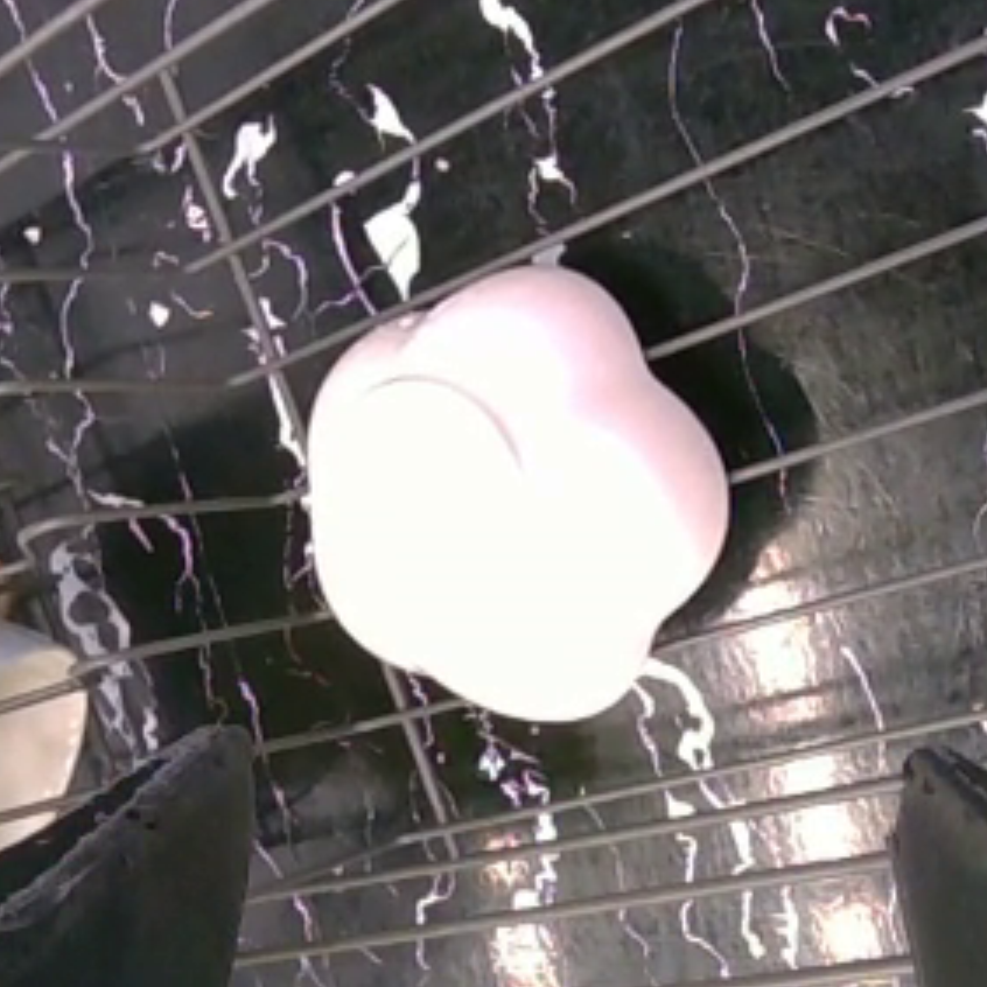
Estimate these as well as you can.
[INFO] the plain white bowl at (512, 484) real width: 87 millimeters.
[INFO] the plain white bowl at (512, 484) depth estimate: 262 millimeters.
